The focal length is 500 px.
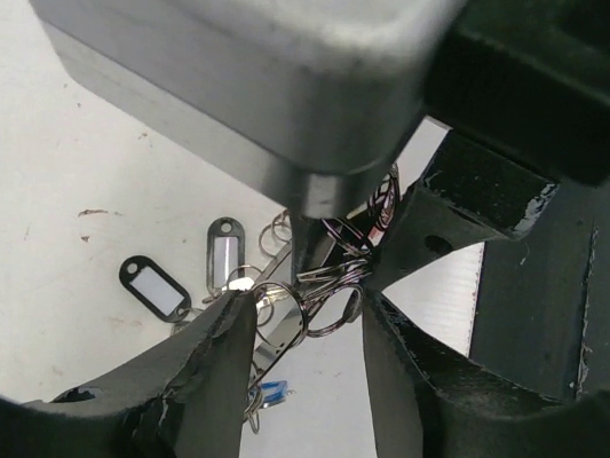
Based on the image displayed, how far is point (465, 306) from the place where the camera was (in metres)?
0.280

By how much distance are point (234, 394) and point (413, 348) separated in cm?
4.5

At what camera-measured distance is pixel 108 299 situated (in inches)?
11.36

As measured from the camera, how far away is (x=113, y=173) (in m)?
0.304

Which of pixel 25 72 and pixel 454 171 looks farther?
pixel 25 72

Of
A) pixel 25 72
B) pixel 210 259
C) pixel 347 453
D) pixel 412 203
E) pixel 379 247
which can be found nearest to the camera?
pixel 412 203

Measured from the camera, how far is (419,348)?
97mm

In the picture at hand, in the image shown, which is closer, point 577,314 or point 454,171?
point 454,171

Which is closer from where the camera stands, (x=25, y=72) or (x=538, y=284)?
(x=538, y=284)

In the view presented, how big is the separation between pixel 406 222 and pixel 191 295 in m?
0.190

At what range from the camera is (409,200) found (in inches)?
4.64

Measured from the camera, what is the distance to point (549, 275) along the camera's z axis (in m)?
0.283

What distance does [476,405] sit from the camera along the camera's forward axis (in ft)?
0.219

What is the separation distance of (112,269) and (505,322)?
22.9 centimetres

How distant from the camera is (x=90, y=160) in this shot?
30.6 centimetres

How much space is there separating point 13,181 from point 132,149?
75 millimetres

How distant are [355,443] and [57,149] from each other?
0.248 metres

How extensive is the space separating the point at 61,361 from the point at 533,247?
280 millimetres

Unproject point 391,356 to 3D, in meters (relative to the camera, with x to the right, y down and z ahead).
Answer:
(0.017, 0.024, 0.095)

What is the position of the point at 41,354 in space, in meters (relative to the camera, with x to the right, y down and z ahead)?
(-0.151, 0.072, 0.283)

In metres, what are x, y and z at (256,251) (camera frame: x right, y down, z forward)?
(-0.028, 0.013, 0.291)

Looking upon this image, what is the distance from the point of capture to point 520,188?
3.33 inches

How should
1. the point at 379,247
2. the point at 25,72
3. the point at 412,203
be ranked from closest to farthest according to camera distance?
the point at 412,203
the point at 379,247
the point at 25,72
